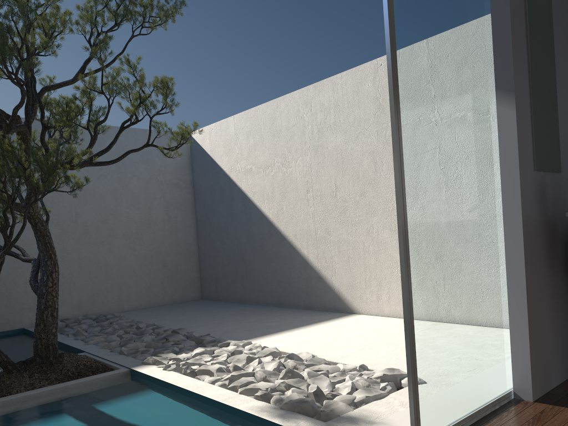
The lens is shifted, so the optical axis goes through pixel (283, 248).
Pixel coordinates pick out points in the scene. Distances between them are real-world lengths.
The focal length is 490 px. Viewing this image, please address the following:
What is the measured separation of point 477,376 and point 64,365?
3024 millimetres

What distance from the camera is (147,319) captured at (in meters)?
6.39

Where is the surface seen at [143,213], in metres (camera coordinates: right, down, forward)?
(-2.15, -0.53, 7.54)

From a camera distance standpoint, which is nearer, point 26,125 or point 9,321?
point 26,125

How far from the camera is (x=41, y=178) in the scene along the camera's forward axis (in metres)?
3.24

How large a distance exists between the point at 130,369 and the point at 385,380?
2.03 m

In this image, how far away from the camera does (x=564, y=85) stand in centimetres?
298

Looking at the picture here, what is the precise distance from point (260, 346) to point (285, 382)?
1152mm

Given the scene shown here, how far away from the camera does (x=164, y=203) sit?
776 cm

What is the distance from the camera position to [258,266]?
6955 millimetres

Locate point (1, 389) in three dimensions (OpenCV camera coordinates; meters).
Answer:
(-2.05, 1.02, 3.56)

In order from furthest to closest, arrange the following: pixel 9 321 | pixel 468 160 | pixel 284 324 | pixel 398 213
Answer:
pixel 9 321 → pixel 284 324 → pixel 468 160 → pixel 398 213

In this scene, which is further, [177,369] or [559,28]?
[177,369]

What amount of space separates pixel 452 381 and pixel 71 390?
268 cm

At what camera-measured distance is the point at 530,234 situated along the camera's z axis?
8.52 feet

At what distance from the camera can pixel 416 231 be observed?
2.11 meters

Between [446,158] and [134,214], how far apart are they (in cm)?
597

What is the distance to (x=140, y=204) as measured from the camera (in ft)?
24.6

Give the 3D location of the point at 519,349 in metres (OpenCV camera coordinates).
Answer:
(1.24, 0.53, 2.59)

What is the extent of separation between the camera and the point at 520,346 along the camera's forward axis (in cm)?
259

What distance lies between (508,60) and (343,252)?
134 inches

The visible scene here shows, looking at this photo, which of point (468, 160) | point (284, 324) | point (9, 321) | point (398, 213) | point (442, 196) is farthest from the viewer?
point (9, 321)

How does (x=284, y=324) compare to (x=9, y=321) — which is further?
(x=9, y=321)
